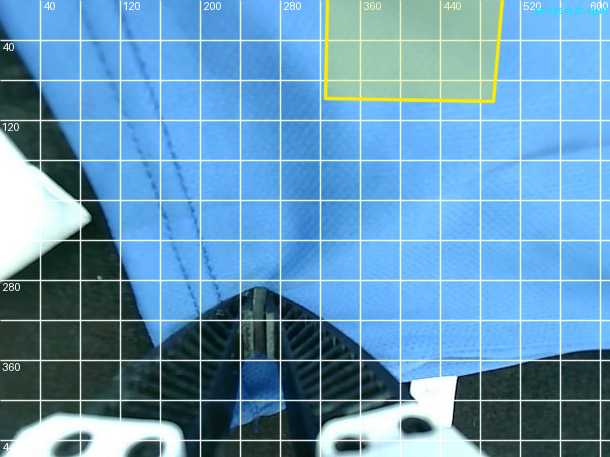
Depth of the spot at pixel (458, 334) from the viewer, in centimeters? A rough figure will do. Around 14 cm.
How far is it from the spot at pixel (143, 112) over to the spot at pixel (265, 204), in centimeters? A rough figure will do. That's roughly 4 cm.
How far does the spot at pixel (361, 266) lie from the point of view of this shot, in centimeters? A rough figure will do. The spot at pixel (361, 266) sits about 13 cm away.
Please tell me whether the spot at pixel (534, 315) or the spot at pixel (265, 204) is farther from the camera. The spot at pixel (534, 315) is further.
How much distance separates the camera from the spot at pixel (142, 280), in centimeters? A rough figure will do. Roughly 12 cm.
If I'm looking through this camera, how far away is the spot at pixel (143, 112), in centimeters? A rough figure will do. 11 cm from the camera.
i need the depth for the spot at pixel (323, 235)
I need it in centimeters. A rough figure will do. 12 cm, roughly.
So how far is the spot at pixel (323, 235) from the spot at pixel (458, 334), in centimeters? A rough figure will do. Looks like 6 cm.
